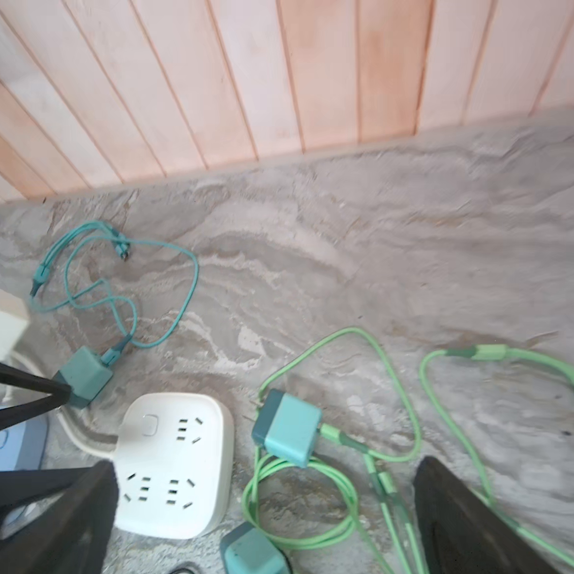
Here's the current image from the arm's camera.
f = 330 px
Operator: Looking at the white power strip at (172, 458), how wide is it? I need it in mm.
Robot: 101 mm.
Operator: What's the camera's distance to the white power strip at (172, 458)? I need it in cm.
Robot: 26.4 cm.
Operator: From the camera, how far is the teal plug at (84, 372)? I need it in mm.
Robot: 331 mm.
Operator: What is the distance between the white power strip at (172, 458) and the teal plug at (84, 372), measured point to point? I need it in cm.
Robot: 13.4 cm.
